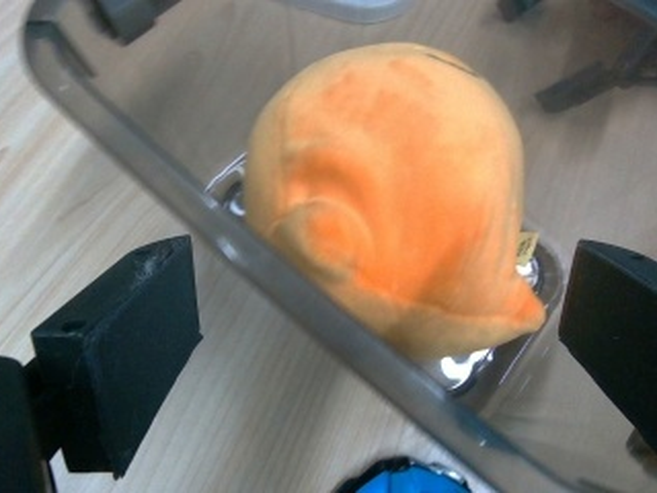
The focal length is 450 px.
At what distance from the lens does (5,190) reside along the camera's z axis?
261 mm

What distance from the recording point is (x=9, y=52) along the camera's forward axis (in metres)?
0.297

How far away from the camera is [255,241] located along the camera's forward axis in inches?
4.47

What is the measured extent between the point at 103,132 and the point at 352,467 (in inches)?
7.06

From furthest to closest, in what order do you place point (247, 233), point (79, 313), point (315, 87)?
point (315, 87) > point (247, 233) > point (79, 313)

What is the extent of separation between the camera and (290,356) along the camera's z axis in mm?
231

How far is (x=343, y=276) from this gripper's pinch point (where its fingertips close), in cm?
2.3

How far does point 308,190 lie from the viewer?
5.95 inches

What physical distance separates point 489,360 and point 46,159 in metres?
0.280

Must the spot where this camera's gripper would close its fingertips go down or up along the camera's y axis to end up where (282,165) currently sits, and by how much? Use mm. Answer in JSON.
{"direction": "up", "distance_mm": 36}

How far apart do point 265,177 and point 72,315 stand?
0.100 meters

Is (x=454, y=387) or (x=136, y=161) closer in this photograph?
(x=136, y=161)

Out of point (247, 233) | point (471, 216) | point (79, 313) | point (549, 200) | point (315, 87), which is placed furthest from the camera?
point (549, 200)

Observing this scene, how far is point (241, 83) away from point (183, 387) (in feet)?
0.626

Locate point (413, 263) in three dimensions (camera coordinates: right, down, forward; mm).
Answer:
(27, 6, 142)

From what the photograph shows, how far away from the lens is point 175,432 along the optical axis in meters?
0.217

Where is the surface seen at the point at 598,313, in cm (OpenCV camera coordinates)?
(5.3, 1.3, 8.5)

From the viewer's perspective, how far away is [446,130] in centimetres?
14.8

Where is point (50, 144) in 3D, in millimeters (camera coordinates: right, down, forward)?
(-168, -62, 272)

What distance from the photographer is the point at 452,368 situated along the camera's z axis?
229mm

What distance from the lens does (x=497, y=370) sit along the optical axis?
230mm

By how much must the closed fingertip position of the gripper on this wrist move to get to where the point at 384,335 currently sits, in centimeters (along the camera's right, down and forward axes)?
(0.7, 2.2, 3.4)

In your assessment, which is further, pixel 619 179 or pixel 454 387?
pixel 619 179

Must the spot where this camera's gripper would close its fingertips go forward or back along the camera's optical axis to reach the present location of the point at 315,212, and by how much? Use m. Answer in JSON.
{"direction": "forward", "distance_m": 0.027}

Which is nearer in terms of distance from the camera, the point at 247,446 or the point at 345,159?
the point at 345,159

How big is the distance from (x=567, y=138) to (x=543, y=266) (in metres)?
0.092
